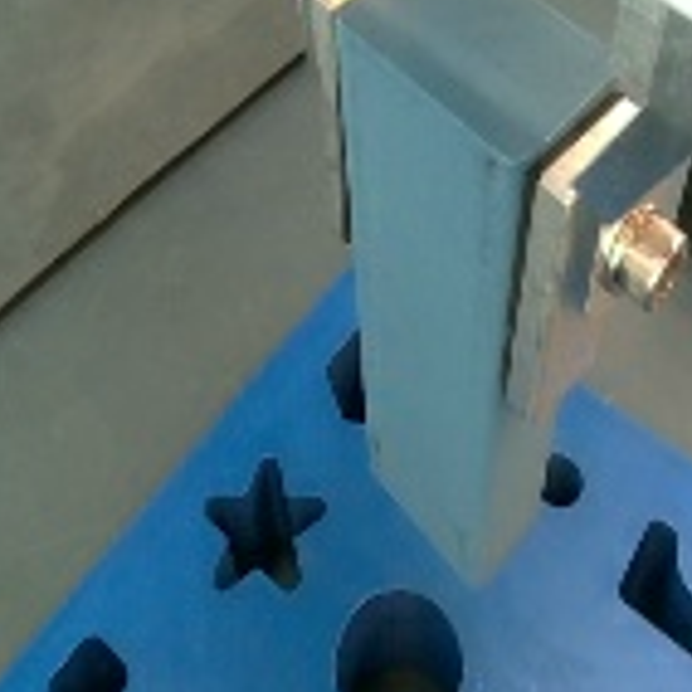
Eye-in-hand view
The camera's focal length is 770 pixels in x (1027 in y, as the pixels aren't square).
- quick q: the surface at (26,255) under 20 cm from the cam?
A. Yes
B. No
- B.
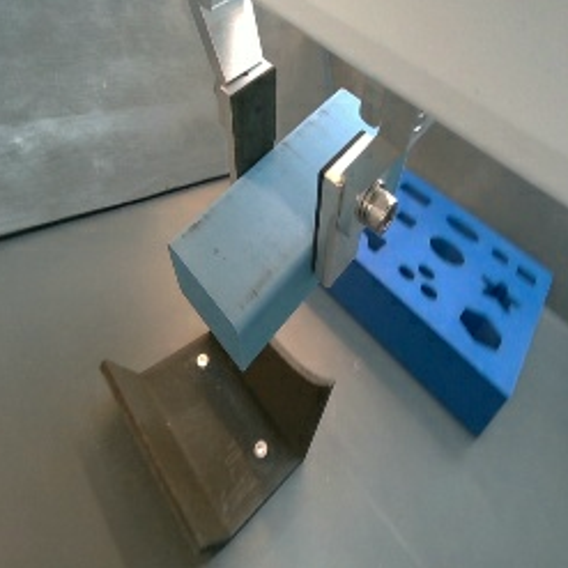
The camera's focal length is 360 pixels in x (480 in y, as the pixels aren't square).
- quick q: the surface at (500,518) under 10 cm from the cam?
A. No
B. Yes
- A.
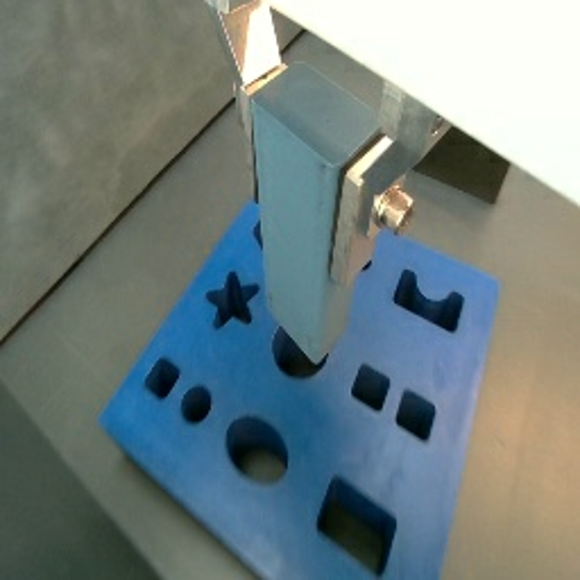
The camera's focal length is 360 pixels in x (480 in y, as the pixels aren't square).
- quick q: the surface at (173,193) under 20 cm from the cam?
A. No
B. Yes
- A.
